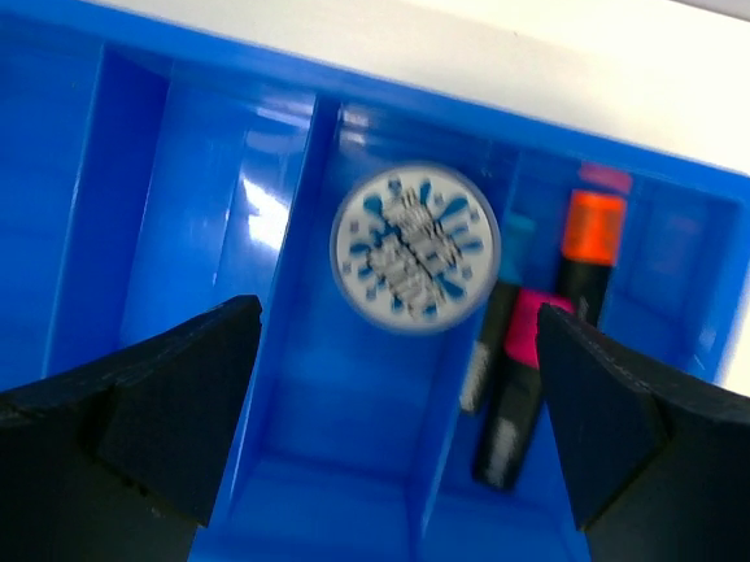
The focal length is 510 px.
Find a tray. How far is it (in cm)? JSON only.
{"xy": [195, 199], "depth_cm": 24.8}
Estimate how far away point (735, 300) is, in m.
0.187
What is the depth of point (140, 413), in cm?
8.8
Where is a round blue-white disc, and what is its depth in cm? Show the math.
Pixel: (415, 245)
Edges: (331, 248), (498, 248)
Apparent size = 498 - 331 = 167 px
Physical size: about 6.1 cm
Distance from the camera = focal length * physical size / apparent size = 510 * 6.1 / 167 = 18.6 cm
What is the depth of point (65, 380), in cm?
8.6
